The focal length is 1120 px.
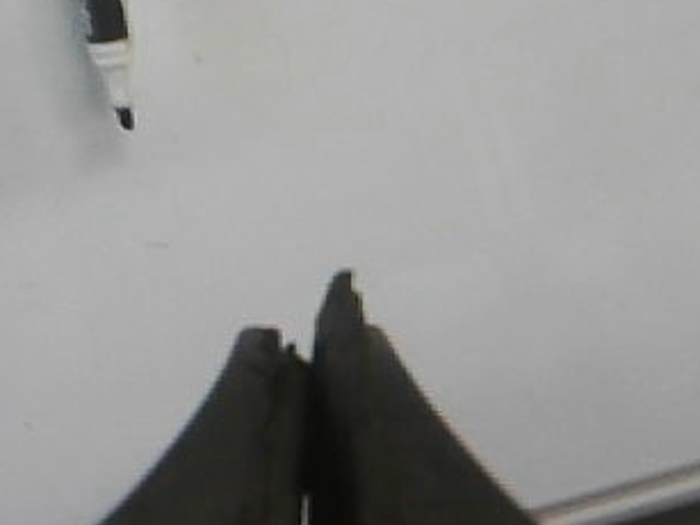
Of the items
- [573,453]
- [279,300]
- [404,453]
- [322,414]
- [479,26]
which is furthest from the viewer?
[573,453]

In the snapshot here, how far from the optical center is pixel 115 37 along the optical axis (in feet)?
1.12

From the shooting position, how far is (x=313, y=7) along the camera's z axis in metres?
0.38

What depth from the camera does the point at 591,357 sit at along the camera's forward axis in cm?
46.9

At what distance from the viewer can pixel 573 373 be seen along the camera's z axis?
18.54 inches

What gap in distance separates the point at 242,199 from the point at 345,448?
12.26 inches

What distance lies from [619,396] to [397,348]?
0.10 metres

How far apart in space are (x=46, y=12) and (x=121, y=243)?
8.7cm

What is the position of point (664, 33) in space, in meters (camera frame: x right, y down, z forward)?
(0.118, -0.086, 0.417)

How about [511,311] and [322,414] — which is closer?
[322,414]

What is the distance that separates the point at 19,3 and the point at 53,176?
0.06m

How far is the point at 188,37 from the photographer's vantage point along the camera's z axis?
376mm

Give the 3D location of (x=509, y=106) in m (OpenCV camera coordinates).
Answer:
(0.060, -0.058, 0.415)

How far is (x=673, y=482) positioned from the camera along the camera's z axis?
50.5 centimetres

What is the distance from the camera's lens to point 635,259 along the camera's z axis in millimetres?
455

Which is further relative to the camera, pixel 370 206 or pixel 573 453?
pixel 573 453

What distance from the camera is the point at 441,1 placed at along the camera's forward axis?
1.285ft

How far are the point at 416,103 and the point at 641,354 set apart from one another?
6.00 inches

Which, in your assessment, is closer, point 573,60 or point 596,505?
point 573,60

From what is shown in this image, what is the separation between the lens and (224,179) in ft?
1.31

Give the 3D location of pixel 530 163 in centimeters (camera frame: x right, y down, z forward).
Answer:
(6.9, -3.8, 42.7)

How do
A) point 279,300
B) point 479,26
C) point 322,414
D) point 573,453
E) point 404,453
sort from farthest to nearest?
point 573,453, point 279,300, point 479,26, point 322,414, point 404,453

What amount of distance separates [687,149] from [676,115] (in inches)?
0.62
